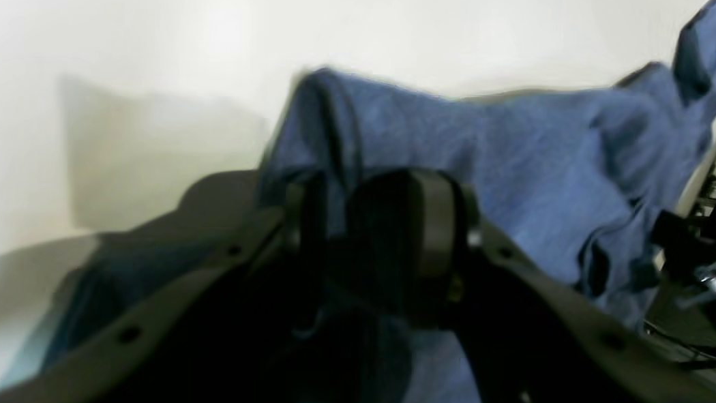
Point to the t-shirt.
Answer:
[517,156]

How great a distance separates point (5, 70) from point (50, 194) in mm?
29

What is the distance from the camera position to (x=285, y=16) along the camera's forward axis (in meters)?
0.11

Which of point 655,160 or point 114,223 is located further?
point 655,160

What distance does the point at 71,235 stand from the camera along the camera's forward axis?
10.1 centimetres

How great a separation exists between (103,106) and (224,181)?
3.5 centimetres

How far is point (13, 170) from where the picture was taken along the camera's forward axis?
90mm

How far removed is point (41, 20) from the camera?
3.30 inches

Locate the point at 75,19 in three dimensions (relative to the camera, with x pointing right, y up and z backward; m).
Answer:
(-0.063, 0.041, -0.087)

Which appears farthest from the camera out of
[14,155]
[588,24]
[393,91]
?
[588,24]

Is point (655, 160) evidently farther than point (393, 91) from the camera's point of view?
Yes

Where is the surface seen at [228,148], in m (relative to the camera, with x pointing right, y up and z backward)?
(-0.040, 0.016, -0.117)

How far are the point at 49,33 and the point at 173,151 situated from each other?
3.6 cm

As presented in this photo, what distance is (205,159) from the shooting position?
0.11m

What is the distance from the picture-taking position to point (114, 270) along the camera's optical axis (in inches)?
4.06

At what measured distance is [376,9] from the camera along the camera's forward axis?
13.2 cm

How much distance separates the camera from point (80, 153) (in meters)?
0.10
